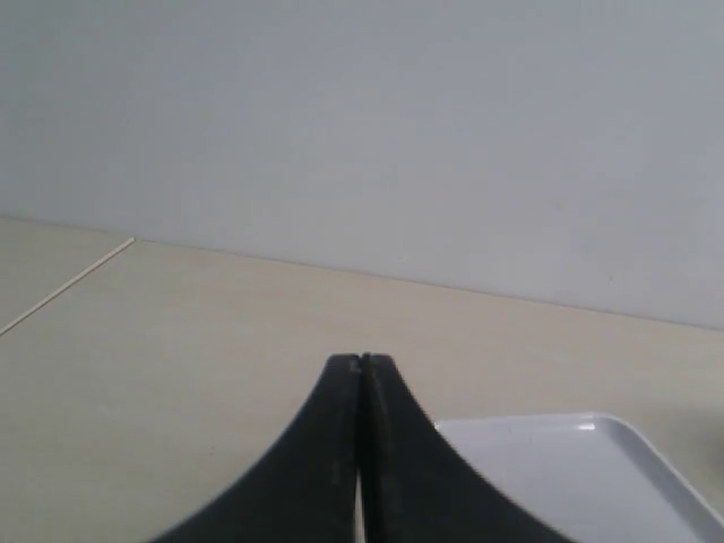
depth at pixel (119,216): 26.5 in
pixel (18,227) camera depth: 27.2 in
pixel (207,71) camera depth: 23.0 in
